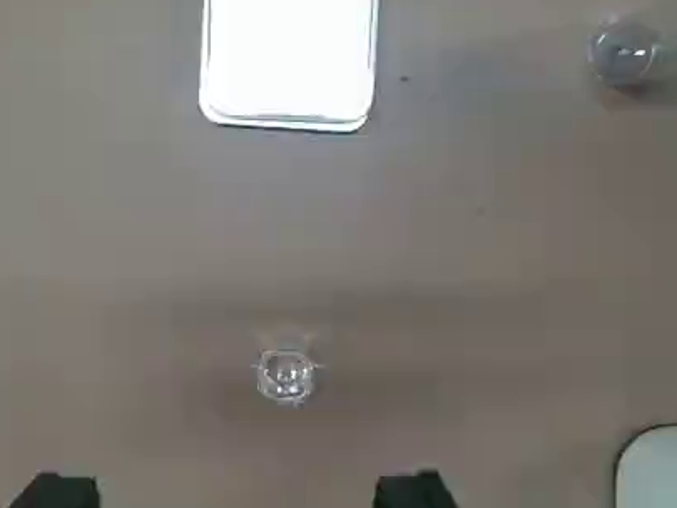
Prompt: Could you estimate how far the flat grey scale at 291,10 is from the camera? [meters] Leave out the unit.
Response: 0.55

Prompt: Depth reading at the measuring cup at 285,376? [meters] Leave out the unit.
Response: 0.62

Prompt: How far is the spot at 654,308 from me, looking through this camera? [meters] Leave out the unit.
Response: 0.64

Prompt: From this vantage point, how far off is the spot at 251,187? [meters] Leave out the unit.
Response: 0.59

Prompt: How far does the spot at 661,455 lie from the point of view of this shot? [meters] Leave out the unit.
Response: 0.60

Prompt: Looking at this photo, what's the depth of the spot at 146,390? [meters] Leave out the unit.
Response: 0.61

